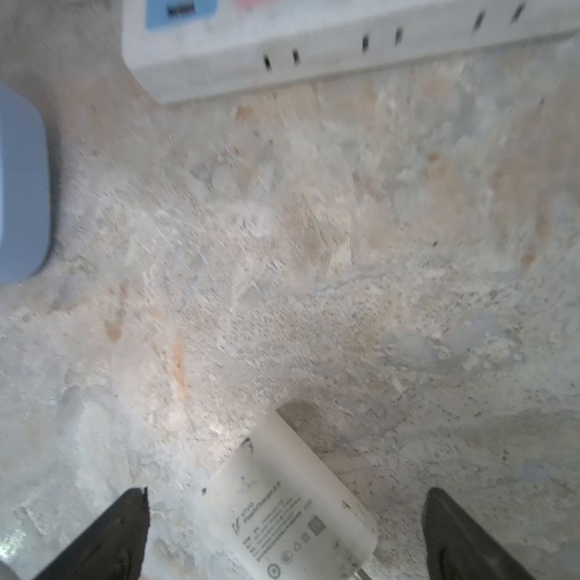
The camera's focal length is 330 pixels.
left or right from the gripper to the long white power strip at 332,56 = Right
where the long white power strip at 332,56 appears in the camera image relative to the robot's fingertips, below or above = Above
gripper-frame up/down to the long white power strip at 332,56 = Up 118 mm
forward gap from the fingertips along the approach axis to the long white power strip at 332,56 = 119 mm
